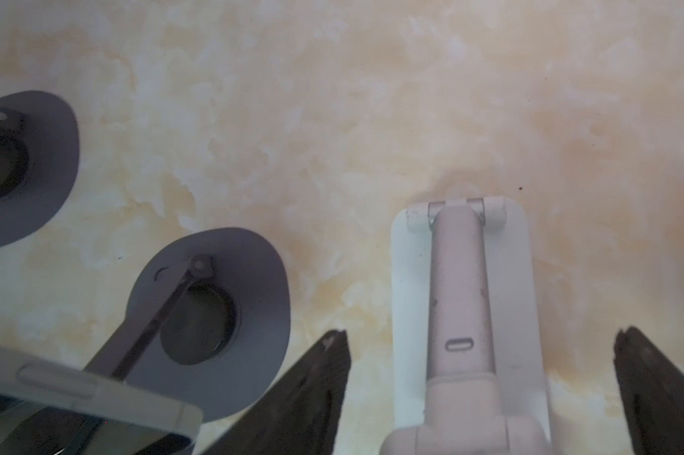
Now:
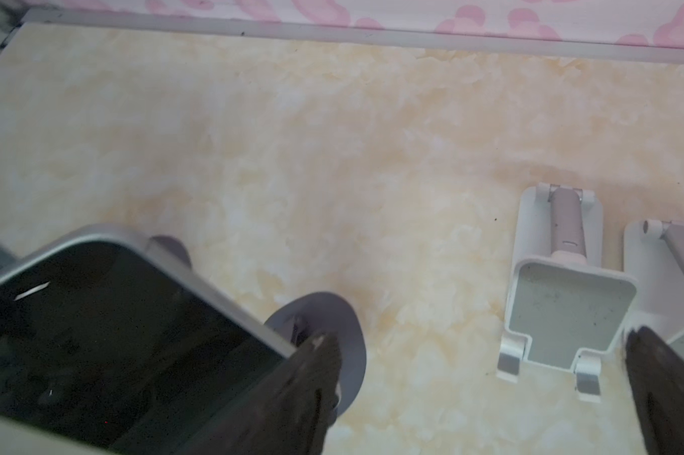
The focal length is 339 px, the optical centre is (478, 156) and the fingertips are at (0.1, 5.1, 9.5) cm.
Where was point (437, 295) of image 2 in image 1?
[409, 279]
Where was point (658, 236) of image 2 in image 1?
out of view
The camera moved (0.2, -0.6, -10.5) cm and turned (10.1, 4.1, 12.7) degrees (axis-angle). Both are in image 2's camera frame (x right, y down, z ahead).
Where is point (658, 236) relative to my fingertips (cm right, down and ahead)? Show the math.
Same point in image 1: out of view, so can't triangulate
Depth: about 24.8 cm
Right of the camera: about 13.2 cm
Down from the camera: about 5.5 cm
Offset = (right, down, depth) - fingertips = (13.2, 5.5, 24.8) - (0.1, 5.1, 9.5) = (13.1, 0.4, 15.3) cm
Is that point where the fingertips would close? no
